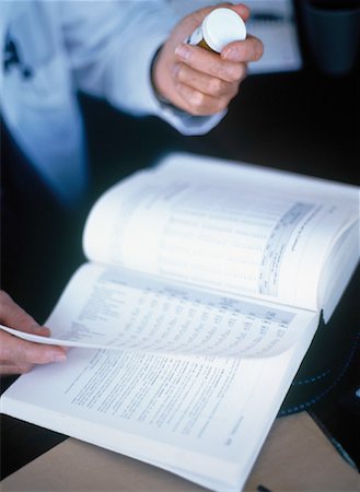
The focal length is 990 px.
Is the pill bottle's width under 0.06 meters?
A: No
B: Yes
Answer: B
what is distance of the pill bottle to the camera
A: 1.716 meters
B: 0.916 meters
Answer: B
